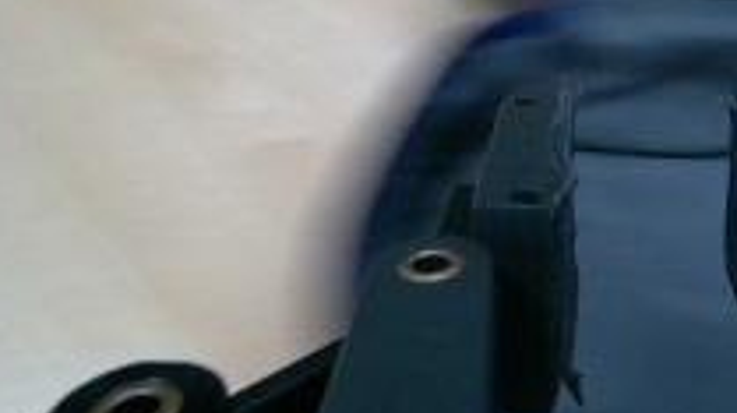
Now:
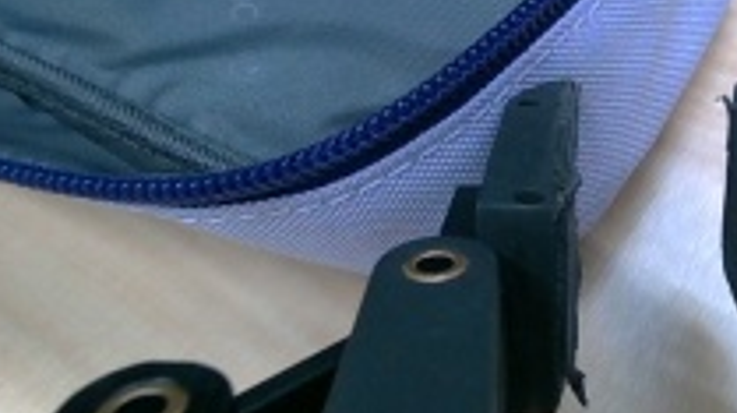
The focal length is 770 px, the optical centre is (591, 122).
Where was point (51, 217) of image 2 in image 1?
hidden
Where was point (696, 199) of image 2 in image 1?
out of view
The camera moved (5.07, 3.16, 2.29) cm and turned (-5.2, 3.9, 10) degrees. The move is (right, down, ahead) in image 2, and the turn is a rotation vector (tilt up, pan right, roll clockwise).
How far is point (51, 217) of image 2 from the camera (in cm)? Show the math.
Match in image 1: hidden, so can't triangulate
Depth ≈ 13.3 cm
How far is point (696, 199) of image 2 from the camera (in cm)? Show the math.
Match in image 1: out of view, so can't triangulate
Depth ≈ 13.4 cm
